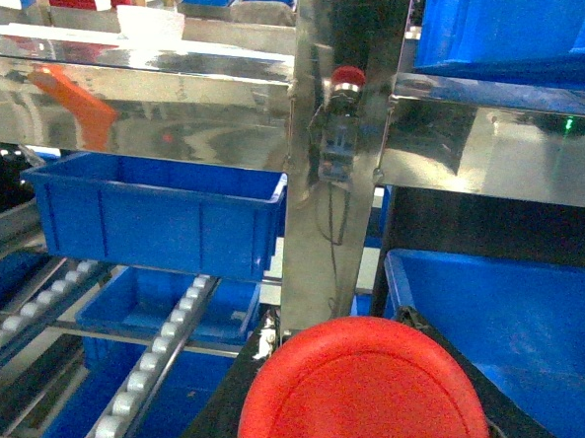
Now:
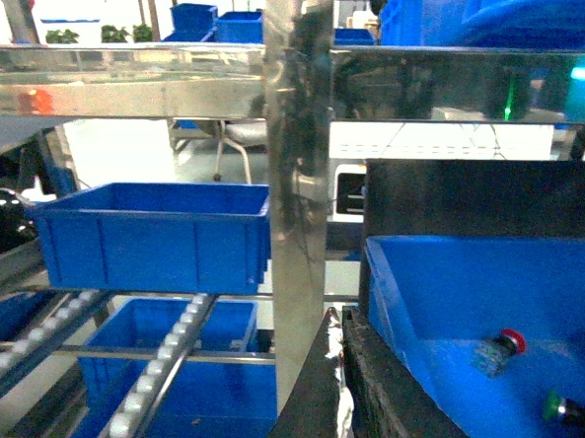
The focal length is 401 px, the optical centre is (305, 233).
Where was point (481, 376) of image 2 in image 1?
hidden
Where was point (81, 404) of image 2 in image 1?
[80, 363]
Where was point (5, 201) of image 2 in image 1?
[6, 152]
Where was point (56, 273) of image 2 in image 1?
[54, 241]
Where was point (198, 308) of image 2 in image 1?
[200, 292]
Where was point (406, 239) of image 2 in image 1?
[432, 256]
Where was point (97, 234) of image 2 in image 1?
[97, 205]
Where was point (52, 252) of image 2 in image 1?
[50, 219]
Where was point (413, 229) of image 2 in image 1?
[441, 245]
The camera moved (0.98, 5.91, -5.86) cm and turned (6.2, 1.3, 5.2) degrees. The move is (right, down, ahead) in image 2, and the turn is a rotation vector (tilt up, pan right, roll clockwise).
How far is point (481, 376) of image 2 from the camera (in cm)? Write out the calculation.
Same point in image 1: hidden, so can't triangulate
Depth ≈ 53.7 cm
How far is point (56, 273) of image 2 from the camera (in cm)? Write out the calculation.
Same point in image 1: (54, 241)
Lens distortion: small
Corrected for the turn = (54, 241) rotated by (-6.2, -1.3, -5.2) degrees = (42, 309)
Parallax in y = 309 - 273 = 36 px
Pixels from centre = 309 - 233 = 76 px
Depth = (focal length · move down - pixels from centre · move ahead) / parallax = (401 · 5.91 - 76 · (-5.86)) / 36 = (2369.91 - (-445.36)) / 36 = 2815.27 / 36 = 78.2 cm
